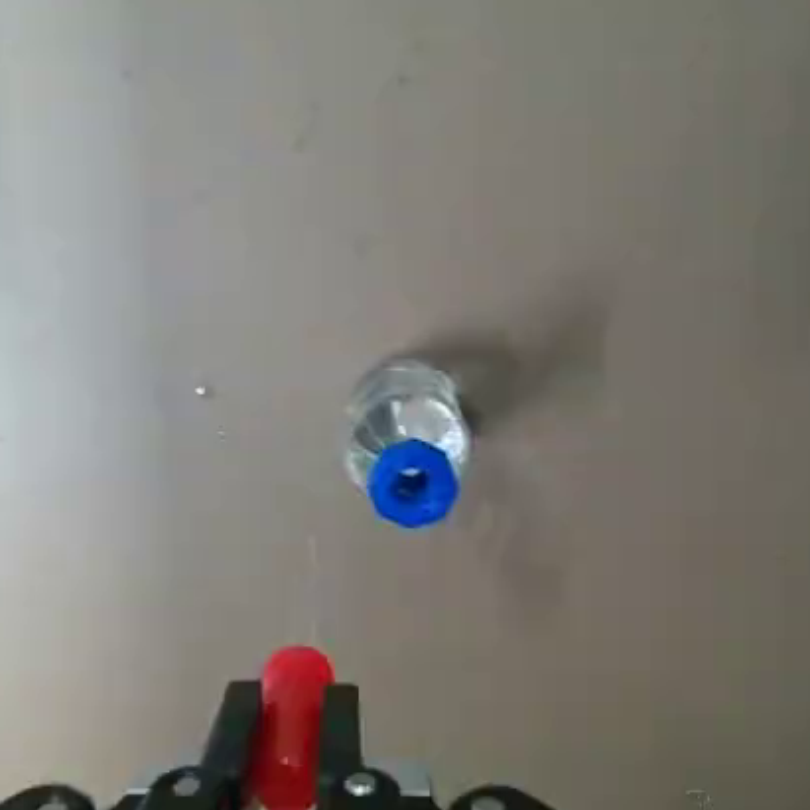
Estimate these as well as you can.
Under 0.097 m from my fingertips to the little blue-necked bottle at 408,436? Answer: no
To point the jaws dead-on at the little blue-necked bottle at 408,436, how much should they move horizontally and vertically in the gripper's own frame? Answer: right: 0.038 m; up: 0.041 m
